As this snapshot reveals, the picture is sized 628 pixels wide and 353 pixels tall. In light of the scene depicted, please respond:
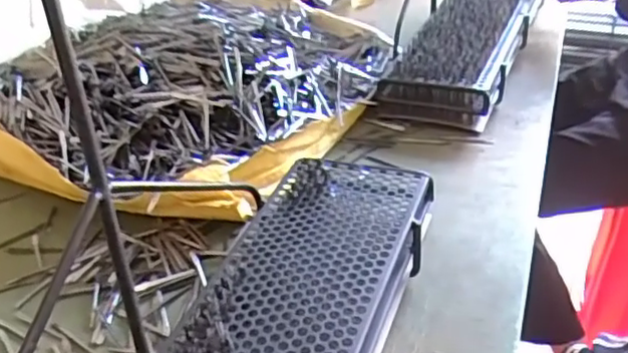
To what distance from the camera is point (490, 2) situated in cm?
112.7

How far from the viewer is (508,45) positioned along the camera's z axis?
1.050 metres

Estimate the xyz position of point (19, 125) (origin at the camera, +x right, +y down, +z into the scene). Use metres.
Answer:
(-0.363, -0.062, 0.778)

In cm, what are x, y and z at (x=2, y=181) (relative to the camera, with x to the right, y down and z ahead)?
(-41.9, 0.6, 84.9)

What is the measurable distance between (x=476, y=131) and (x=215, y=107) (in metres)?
0.355

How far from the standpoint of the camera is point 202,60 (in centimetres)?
85.1

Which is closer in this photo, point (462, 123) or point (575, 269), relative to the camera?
point (462, 123)

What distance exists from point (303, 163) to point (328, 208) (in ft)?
0.288

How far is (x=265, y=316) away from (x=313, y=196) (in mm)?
173

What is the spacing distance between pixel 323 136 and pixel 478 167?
0.648ft

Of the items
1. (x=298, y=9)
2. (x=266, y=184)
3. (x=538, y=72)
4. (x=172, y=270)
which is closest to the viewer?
(x=172, y=270)

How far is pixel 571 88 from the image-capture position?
1.246 metres

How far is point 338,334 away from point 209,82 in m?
0.446

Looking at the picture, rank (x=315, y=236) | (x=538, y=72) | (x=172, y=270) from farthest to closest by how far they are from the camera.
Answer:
(x=538, y=72), (x=172, y=270), (x=315, y=236)

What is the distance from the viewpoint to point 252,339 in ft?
1.601

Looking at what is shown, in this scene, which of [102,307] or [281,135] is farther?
[281,135]

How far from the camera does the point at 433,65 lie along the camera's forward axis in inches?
35.70

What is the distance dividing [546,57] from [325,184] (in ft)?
2.133

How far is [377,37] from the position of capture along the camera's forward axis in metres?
1.146

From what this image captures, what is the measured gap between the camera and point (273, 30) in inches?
39.85

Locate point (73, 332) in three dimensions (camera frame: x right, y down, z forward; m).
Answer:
(-0.226, 0.147, 0.598)

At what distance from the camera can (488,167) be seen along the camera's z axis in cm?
82.0

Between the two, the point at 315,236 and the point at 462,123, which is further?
the point at 462,123
